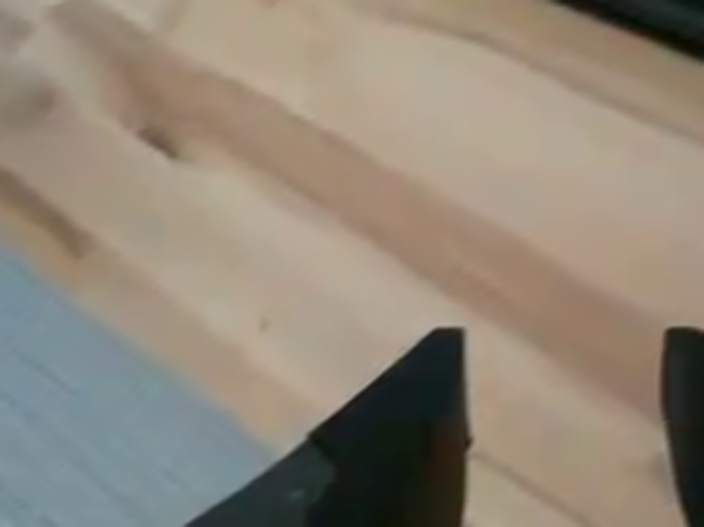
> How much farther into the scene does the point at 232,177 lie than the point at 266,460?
~5.7 cm
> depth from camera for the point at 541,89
~32.1 cm
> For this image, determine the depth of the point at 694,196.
~28.1 cm
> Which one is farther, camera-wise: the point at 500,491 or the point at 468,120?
the point at 468,120
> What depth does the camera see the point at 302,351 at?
~31.3 cm
